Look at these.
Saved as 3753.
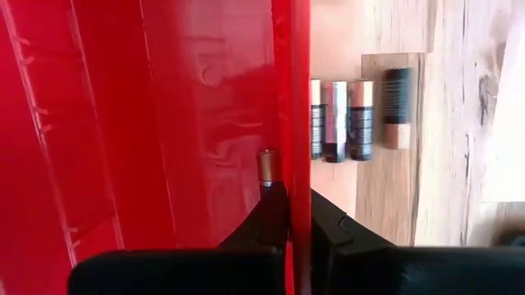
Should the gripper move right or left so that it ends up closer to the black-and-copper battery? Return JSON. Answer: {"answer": "right"}
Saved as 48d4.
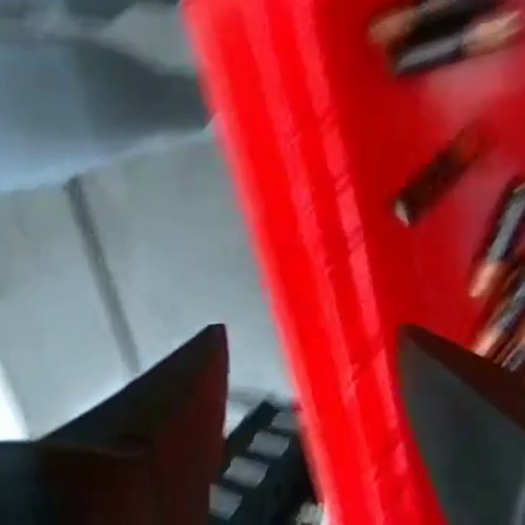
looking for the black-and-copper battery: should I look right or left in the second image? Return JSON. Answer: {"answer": "right"}
